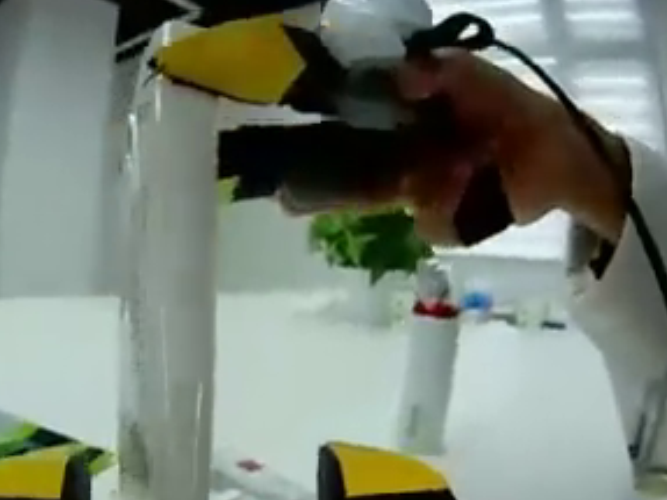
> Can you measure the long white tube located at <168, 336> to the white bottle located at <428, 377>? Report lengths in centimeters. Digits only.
31.9
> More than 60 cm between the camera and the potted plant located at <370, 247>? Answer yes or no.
yes
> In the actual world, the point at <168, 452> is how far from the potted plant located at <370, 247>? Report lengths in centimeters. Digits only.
102.6
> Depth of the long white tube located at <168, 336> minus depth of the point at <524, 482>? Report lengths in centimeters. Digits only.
-21.7
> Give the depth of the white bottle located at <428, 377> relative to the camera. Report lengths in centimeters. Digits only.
40.8
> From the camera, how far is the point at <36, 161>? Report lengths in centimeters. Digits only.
245.6
